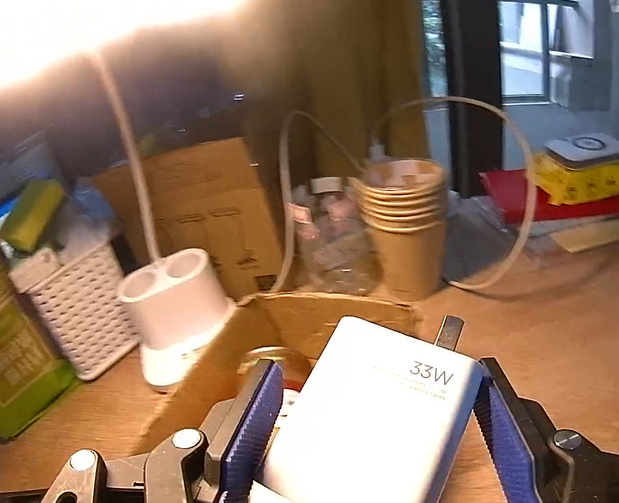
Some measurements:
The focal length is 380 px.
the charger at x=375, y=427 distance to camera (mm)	86
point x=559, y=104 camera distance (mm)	1699
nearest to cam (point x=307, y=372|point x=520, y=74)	point x=307, y=372
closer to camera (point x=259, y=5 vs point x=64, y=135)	point x=259, y=5
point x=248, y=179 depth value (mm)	309
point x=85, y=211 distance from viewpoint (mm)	327
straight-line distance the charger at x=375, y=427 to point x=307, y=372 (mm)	146
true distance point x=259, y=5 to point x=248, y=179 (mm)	191
